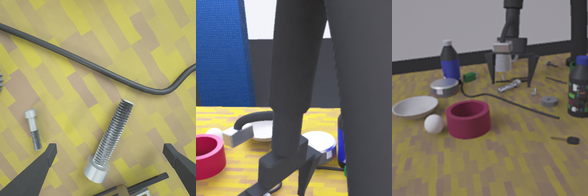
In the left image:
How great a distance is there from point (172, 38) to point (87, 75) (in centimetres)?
9.4

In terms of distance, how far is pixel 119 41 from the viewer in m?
0.128

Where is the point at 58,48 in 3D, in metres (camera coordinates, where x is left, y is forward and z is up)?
(0.039, 0.123, 0.049)

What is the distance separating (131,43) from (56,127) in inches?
4.72

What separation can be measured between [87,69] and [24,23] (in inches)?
3.16

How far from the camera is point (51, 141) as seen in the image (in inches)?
5.45

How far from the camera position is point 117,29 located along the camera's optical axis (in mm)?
127

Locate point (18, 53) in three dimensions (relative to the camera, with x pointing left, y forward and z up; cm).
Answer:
(8.4, 12.9, 4.7)

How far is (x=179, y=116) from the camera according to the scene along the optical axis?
13.6 cm

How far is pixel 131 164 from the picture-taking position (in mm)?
141

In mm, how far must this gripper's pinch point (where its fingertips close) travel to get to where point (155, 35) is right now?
123

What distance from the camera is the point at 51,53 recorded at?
129mm

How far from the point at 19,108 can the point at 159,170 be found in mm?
171

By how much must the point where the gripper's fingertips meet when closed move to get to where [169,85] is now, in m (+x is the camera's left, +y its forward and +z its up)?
(-0.063, 0.005, 0.063)

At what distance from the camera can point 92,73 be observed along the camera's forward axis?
0.131m

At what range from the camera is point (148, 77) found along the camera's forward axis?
13.2 cm

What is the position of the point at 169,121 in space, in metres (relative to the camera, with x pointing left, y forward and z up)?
(-0.077, 0.136, -0.025)

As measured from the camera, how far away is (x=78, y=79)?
5.19 inches

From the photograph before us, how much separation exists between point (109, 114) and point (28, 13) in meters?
0.133

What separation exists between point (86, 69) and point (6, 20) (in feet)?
0.315
